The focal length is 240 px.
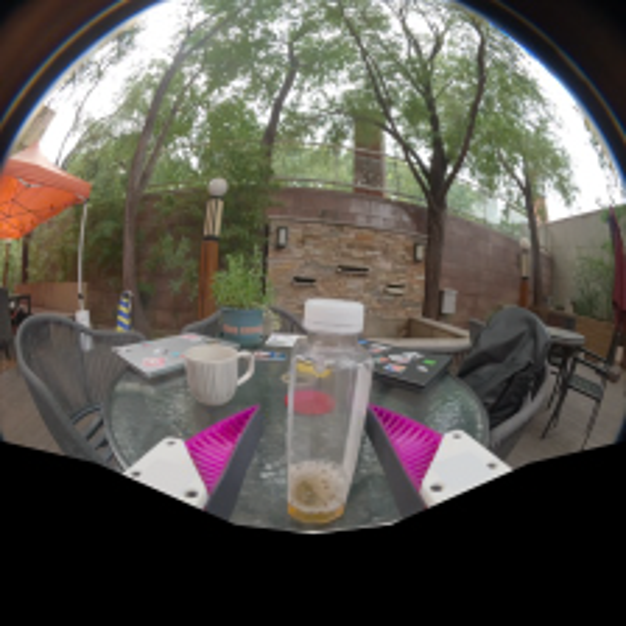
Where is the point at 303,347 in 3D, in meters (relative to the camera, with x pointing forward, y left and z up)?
(0.149, 0.007, -0.022)

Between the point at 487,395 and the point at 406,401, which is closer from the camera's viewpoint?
the point at 406,401

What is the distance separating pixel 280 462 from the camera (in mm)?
248

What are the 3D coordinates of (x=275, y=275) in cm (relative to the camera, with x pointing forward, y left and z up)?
(349.3, 57.0, 52.8)

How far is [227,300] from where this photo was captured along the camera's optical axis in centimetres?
71.3

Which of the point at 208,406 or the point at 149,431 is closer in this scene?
the point at 149,431

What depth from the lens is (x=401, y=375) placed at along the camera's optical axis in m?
0.492

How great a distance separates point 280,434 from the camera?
0.307m

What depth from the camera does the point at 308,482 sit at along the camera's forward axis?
0.146 metres

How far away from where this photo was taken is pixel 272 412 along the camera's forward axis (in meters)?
0.365

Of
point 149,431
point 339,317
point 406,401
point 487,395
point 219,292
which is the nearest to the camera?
point 339,317

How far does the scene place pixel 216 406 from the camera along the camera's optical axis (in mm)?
357

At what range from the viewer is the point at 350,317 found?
14.1cm

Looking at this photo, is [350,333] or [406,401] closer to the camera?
[350,333]

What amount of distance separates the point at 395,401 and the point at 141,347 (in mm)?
607

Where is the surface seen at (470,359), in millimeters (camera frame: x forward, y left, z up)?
(648, -496, -151)

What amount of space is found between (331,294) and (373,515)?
3.549m

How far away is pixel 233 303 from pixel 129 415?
0.484 metres

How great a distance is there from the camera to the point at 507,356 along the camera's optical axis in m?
0.551

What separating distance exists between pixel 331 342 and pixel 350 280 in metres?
3.625

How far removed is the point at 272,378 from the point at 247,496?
1.039ft

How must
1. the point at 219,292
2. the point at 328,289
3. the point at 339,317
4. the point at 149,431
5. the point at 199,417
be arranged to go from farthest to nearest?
the point at 328,289
the point at 219,292
the point at 199,417
the point at 149,431
the point at 339,317

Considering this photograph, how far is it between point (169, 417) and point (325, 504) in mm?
267
